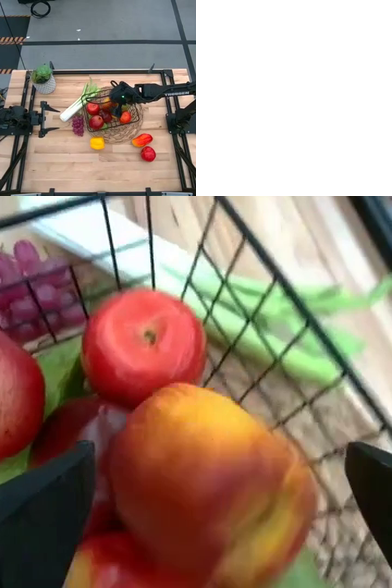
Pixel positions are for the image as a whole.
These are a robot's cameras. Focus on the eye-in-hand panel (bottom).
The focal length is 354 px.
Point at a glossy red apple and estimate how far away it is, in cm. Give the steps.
Location: (144, 343)
Opposite edges: (82, 366), (199, 321)
Size in the image = √((199 − 82)² + (366 − 321)²) = 125 px
Real size ≈ 7.9 cm
Distance = focal length × real size / size in the image = 354 × 7.9 / 125 = 22.4 cm
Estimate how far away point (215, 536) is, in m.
0.12
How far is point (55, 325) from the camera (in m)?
0.28
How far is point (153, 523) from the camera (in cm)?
12.6
